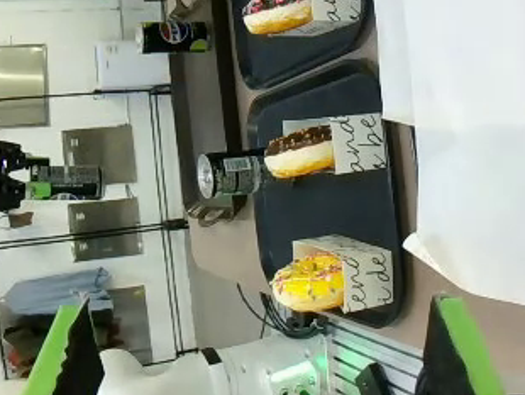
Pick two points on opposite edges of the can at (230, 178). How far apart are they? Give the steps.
True size ≈ 5.0 cm
Edge pixels: (229, 153), (231, 196)
Size in the image = √((231 − 229)² + (196 − 153)²) = 43 px
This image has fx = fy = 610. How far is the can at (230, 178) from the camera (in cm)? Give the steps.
Distance = focal length × true size ÷ size in the image = 610 × 5.0 ÷ 43 = 70.9 cm
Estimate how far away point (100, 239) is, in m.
4.664
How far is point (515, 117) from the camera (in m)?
0.398
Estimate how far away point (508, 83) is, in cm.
39.9
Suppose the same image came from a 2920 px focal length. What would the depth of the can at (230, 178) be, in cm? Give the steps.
Distance = focal length × true size ÷ size in the image = 2920 × 5.0 ÷ 43 = 339.5 cm
